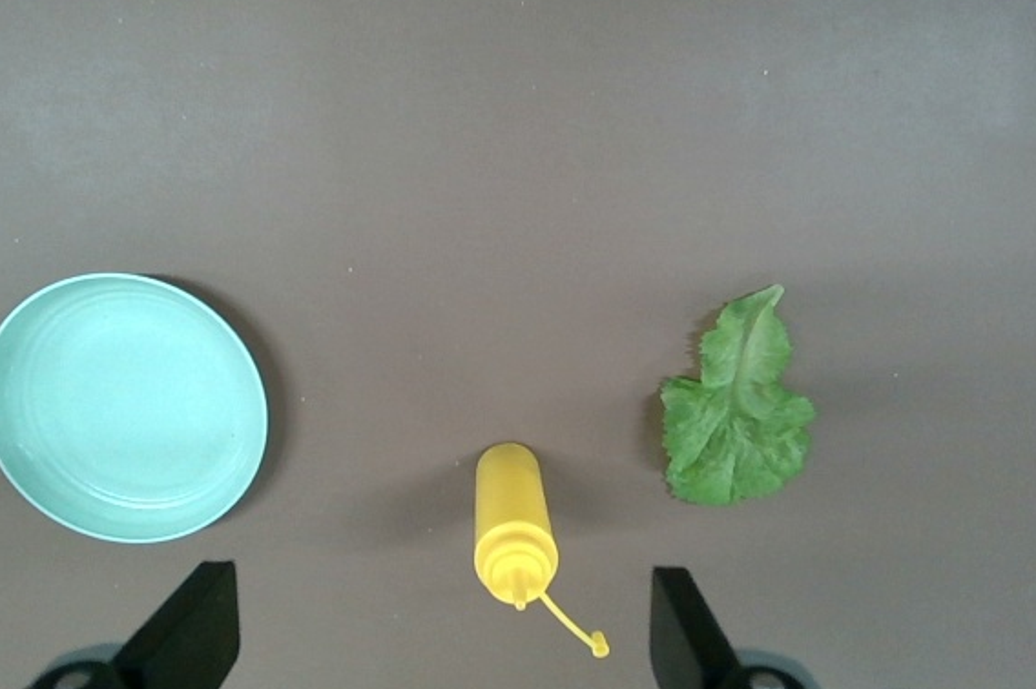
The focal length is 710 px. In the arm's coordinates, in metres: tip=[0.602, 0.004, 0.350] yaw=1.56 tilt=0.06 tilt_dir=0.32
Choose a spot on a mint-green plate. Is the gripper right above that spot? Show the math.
Mint-green plate: at (123, 403)
Going straight down, the gripper lands at: (467, 325)
Error right in the image ≈ -0.250 m
Error up in the image ≈ -0.054 m
Image right, in the arm's axes = (cos(yaw), sin(yaw)) = (cos(1.56), sin(1.56)) = (0.011, 1.000)
Image up, in the arm's axes = (-sin(yaw), cos(yaw)) = (-1.000, 0.011)
Move = error right * image right + error up * image up = -0.250 * (0.011, 1.000) + (-0.054) * (-1.000, 0.011) = (0.051, -0.251) m
New position = tip + move = (0.602, 0.004) + (0.051, -0.251) = (0.653, -0.247) m
Distance to move = sqrt(0.051^2 + (-0.251)^2) = 0.256 m
Lined up (within 0.02 m)? 0.256 >= 0.02, so no
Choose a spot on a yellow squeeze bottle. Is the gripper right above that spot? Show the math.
Yellow squeeze bottle: at (515, 525)
Going straight down, the gripper lands at: (467, 325)
Error right in the image ≈ 0.027 m
Error up in the image ≈ -0.090 m
Image right, in the arm's axes = (cos(yaw), sin(yaw)) = (cos(1.56), sin(1.56)) = (0.011, 1.000)
Image up, in the arm's axes = (-sin(yaw), cos(yaw)) = (-1.000, 0.011)
Move = error right * image right + error up * image up = 0.027 * (0.011, 1.000) + (-0.090) * (-1.000, 0.011) = (0.090, 0.026) m
New position = tip + move = (0.602, 0.004) + (0.090, 0.026) = (0.692, 0.030) m
Distance to move = sqrt(0.090^2 + 0.026^2) = 0.094 m
Lined up (within 0.02 m)? 0.094 >= 0.02, so no
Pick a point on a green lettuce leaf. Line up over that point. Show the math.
Green lettuce leaf: at (741, 403)
Going straight down, the gripper lands at: (467, 325)
Error right in the image ≈ 0.198 m
Error up in the image ≈ -0.058 m
Image right, in the arm's axes = (cos(yaw), sin(yaw)) = (cos(1.56), sin(1.56)) = (0.011, 1.000)
Image up, in the arm's axes = (-sin(yaw), cos(yaw)) = (-1.000, 0.011)
Move = error right * image right + error up * image up = 0.198 * (0.011, 1.000) + (-0.058) * (-1.000, 0.011) = (0.060, 0.197) m
New position = tip + move = (0.602, 0.004) + (0.060, 0.197) = (0.662, 0.201) m
Distance to move = sqrt(0.060^2 + 0.197^2) = 0.206 m
Lined up already (within 0.02 m)? 0.206 >= 0.02, so no
